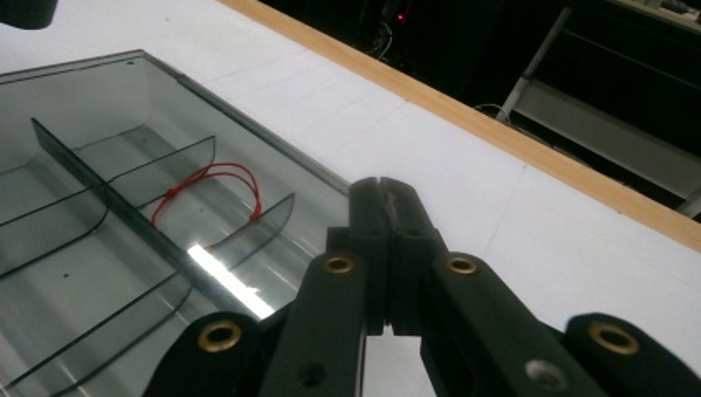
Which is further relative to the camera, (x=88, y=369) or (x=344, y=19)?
(x=344, y=19)

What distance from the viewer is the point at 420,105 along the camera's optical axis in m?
0.387

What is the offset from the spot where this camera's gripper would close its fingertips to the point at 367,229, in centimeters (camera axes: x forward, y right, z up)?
(-2.8, -0.5, -0.1)

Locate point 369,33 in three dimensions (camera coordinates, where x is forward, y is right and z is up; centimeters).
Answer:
(175.7, 9.7, 80.5)

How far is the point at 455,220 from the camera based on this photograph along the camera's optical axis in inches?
9.25

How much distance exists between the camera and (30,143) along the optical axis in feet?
0.589

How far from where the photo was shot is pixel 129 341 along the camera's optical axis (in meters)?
0.135

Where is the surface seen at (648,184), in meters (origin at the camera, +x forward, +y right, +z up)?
(1.416, 1.188, 0.055)

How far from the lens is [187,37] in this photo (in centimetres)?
33.0

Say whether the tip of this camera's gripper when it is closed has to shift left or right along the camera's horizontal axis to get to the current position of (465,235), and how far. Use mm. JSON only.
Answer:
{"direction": "right", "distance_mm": 64}

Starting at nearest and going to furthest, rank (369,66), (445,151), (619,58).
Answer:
(445,151)
(369,66)
(619,58)

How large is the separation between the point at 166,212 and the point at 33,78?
8.3cm

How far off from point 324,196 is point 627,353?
125 mm

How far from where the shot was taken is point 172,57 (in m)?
0.298

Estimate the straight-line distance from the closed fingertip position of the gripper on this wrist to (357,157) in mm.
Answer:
151

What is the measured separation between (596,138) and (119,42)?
161.6 centimetres

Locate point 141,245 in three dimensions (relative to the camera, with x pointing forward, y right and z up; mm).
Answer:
(166, -96, -22)

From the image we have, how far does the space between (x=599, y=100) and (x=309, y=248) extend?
155.7 cm

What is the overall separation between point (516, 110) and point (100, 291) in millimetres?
1638

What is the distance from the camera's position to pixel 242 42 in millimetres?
351

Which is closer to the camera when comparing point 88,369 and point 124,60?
point 88,369

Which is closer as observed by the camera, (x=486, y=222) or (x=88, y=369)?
(x=88, y=369)

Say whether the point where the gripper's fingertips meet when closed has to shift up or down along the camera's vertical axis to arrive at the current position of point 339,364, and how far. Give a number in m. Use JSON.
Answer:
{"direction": "down", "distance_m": 0.016}

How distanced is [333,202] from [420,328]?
9.0 centimetres

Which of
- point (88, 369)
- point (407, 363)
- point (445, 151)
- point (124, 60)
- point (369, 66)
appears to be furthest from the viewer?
point (369, 66)

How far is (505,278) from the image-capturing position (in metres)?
0.208

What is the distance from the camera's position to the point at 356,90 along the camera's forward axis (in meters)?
0.334
